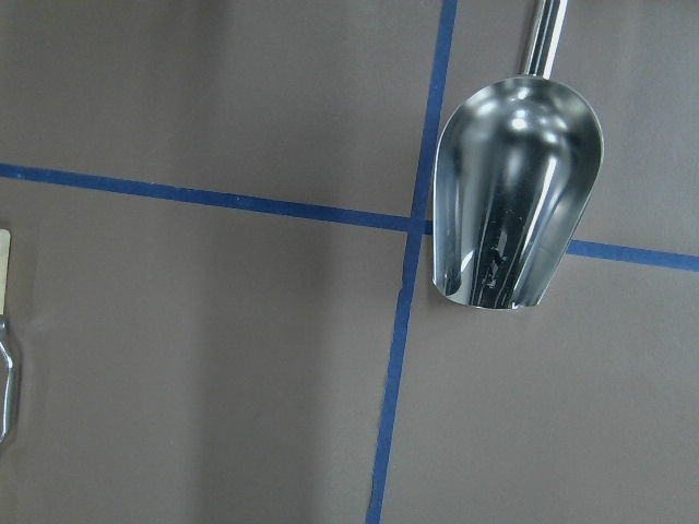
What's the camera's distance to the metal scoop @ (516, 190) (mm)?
312 mm
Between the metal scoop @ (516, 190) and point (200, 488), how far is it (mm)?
301 mm
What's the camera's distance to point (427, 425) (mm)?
353 mm
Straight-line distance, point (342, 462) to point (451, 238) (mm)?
176 mm
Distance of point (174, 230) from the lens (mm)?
358 mm
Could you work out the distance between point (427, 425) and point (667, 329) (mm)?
174 mm
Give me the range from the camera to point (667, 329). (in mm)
339 mm
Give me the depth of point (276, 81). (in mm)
348 mm
